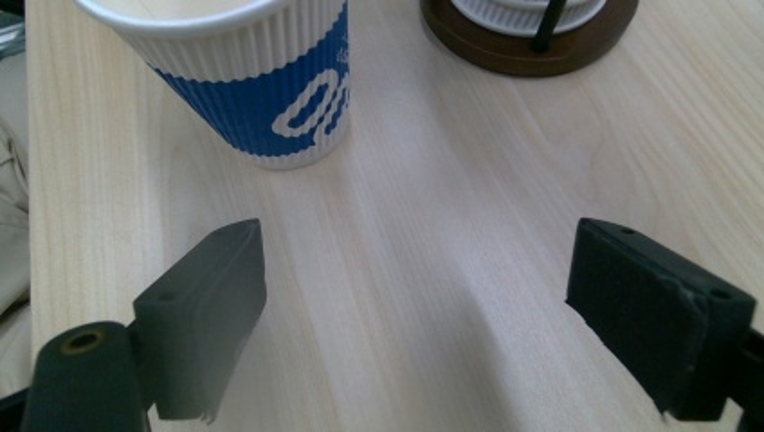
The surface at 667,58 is 0 mm above the table.
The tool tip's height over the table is 47 mm.
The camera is 154 mm above the table.
